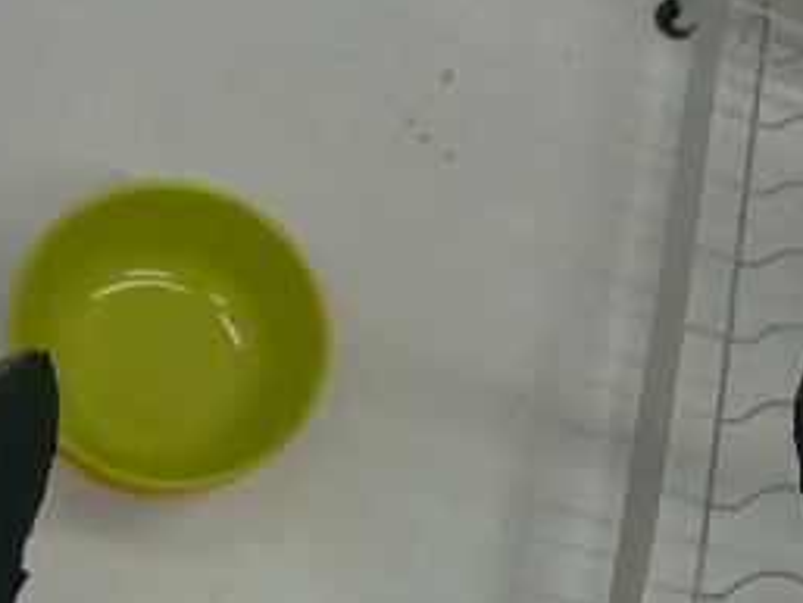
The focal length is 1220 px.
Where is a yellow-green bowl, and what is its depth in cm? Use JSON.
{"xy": [179, 310], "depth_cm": 47.5}
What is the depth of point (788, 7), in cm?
61.7
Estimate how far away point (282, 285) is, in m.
0.467
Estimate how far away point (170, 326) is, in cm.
47.3
